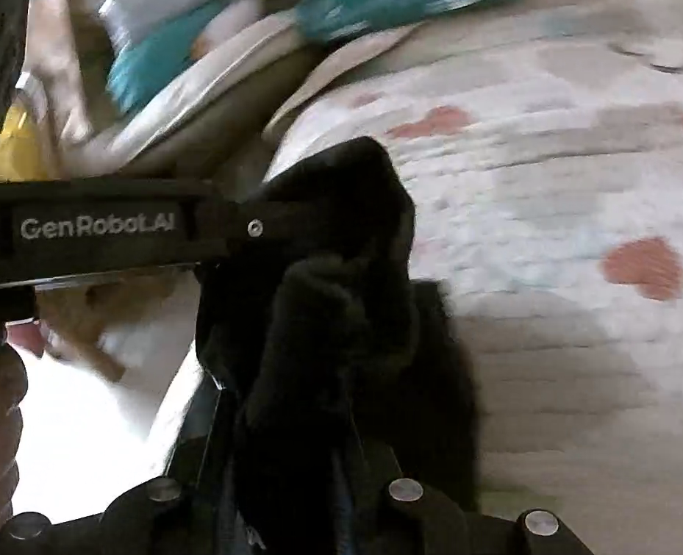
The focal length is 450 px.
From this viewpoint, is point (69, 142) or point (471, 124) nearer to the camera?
point (471, 124)

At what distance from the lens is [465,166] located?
0.39m

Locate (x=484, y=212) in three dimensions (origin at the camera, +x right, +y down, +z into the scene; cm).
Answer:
(11.8, -5.2, 35.4)

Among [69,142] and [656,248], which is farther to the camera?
[69,142]

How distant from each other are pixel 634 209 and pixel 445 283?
167 mm

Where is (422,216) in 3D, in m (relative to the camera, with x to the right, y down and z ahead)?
(0.069, -0.051, 0.375)

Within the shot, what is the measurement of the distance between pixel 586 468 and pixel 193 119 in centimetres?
66.9

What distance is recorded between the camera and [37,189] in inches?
3.10

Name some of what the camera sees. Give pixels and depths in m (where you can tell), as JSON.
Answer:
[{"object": "quilt", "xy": [612, 380], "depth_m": 0.231}, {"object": "pants", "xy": [334, 292]}]

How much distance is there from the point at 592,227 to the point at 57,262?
338 mm

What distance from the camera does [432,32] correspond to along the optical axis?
0.55 meters

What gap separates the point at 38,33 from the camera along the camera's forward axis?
0.67 m

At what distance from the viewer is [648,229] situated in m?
0.28

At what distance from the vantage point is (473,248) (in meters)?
0.34

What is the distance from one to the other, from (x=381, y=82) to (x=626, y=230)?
0.38 metres

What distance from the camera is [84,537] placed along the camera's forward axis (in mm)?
61

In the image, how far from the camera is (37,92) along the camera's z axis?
712 millimetres

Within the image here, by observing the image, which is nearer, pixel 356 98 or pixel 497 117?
pixel 497 117
